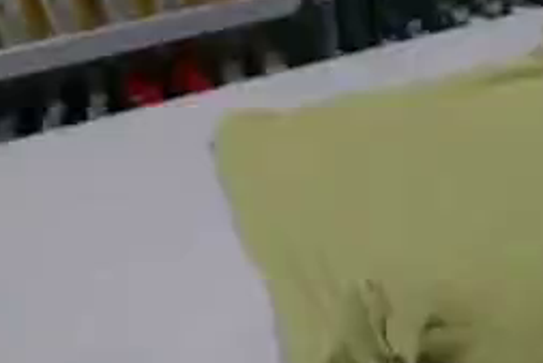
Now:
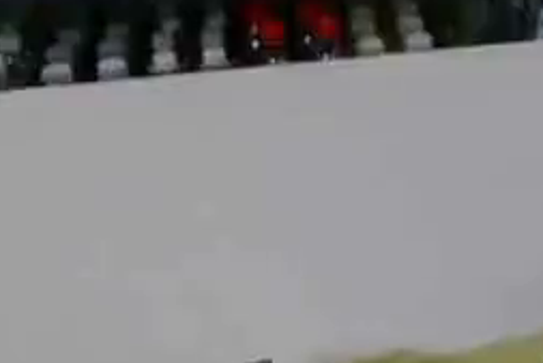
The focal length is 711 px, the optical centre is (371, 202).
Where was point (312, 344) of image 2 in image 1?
[175, 286]
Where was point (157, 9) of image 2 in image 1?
[41, 97]
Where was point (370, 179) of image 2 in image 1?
[216, 176]
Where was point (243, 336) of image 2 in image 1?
[124, 290]
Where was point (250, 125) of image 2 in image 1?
[120, 157]
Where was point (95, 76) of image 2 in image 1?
out of view
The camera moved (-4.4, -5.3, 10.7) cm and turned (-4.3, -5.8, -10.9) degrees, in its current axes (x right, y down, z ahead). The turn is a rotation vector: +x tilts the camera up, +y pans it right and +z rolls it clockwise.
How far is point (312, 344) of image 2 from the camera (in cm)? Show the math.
Match in image 1: (175, 286)
Lens distortion: small
With the camera's turn undone = (175, 286) rotated by (4.3, 5.8, 10.9) degrees = (244, 201)
Parallax in y = 201 - 344 = -143 px
Pixels from centre = 201 - 202 = -1 px
Depth = (focal length * move down - pixels from centre * move ahead) / parallax = (711 * (-5.3) - (-1) * 10.7) / (-143) = (-3768.3 - (-10.7)) / (-143) = -3757.6 / (-143) = 26.3 cm
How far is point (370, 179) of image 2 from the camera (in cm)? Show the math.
Match in image 1: (216, 176)
Lens distortion: small
With the camera's turn undone = (216, 176) rotated by (4.3, 5.8, 10.9) degrees = (301, 102)
Parallax in y = 102 - 179 = -77 px
Pixels from centre = 102 - 202 = -100 px
Depth = (focal length * move down - pixels from centre * move ahead) / parallax = (711 * (-5.3) - (-100) * 10.7) / (-77) = (-3768.3 - (-1070)) / (-77) = -2698.3 / (-77) = 35.0 cm
